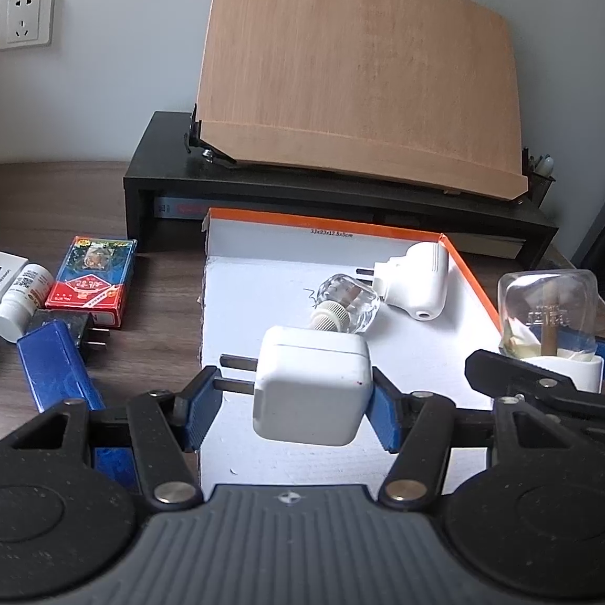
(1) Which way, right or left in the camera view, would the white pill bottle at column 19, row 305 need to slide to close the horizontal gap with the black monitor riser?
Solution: Right.
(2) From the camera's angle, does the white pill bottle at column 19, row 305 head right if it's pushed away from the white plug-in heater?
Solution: No.
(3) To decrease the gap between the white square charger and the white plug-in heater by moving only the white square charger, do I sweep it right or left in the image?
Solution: Right.
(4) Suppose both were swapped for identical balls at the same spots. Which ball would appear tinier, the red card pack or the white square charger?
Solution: The red card pack.
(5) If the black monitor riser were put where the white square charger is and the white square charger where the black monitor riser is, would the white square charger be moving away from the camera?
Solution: Yes.
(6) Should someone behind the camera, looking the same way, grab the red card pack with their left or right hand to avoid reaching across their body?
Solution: Left.
